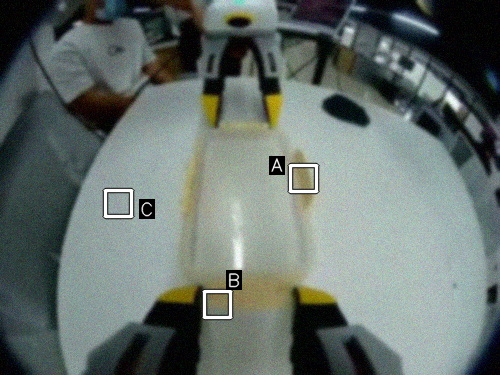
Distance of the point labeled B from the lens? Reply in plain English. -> Close to 4.4 inches.
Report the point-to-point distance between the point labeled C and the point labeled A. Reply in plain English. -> The distance is about 8.0 inches.
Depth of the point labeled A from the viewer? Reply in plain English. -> Somewhere near 6.9 inches.
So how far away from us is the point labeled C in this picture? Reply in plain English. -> Close to 6.0 inches.
